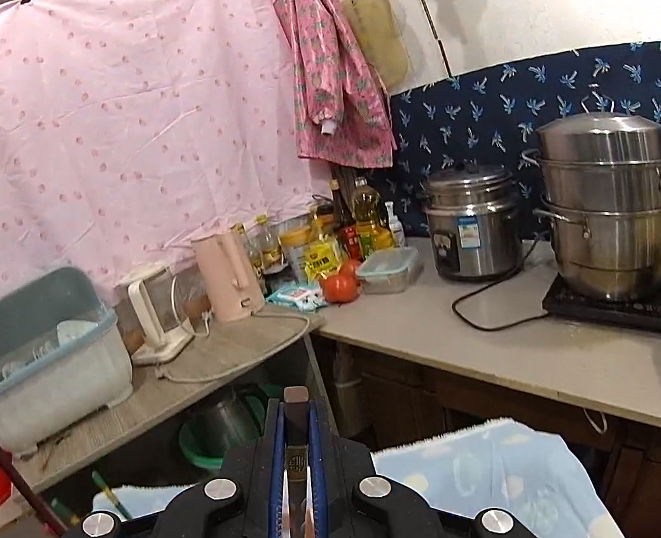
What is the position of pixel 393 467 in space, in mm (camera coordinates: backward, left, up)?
(-484, -90, -266)

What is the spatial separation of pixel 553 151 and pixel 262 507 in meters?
0.73

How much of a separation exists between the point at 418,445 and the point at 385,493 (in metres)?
0.52

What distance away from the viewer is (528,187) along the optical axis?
3.335ft

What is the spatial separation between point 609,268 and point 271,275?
93.5cm

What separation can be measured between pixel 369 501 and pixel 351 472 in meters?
0.01

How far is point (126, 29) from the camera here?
2.938 feet

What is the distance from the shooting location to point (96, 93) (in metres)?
0.86

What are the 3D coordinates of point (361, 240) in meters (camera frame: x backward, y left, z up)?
(-1.222, -0.095, 0.087)

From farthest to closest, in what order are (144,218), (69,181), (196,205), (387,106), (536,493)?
(387,106), (196,205), (144,218), (69,181), (536,493)

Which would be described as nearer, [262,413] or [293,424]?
[293,424]

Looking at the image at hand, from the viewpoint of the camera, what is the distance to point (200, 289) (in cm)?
113.3

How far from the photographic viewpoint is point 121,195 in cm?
94.6

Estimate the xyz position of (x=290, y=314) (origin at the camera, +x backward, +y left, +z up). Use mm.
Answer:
(-987, 101, -115)

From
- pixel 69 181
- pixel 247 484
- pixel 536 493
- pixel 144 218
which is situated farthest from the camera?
pixel 144 218

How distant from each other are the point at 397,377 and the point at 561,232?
0.55 metres

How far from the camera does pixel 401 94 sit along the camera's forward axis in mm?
1187

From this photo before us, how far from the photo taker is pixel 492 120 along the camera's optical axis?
1000mm

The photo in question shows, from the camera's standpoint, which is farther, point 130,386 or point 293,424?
point 130,386

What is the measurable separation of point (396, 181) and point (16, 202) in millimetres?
1211

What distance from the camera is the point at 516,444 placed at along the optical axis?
44.3cm

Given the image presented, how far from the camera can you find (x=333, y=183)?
4.142 ft
